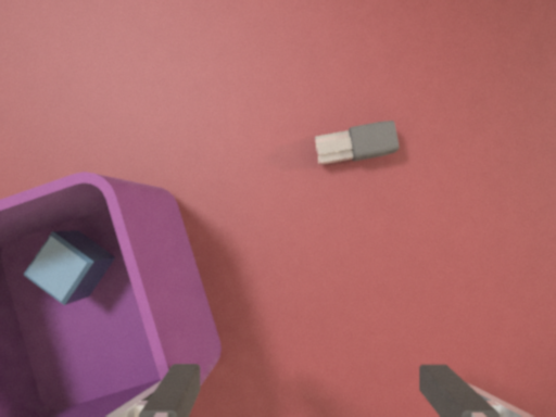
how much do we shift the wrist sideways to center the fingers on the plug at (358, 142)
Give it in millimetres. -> 24 right
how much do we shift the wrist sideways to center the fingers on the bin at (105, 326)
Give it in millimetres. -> 90 left
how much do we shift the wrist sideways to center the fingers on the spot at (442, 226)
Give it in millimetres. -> 63 right
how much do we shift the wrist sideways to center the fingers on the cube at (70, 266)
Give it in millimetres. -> 97 left
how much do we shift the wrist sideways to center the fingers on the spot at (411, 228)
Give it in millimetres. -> 50 right
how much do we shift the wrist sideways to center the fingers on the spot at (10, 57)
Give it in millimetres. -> 143 left
